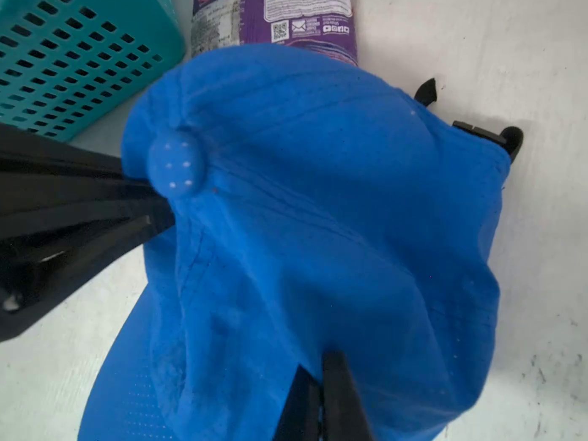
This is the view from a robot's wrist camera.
lateral delta fingertips to the teal basket located at <53, 49>
Answer in metres. left by 0.149
Robot, how far up or down in your own frame do you need to shift to line up with the teal basket located at <53, 49>? Answer in metres. up by 0.087
How deep is the teal basket located at <53, 49> relative to the fingertips, in the gripper's pointing direction? Answer in metres. Just the number. 0.124
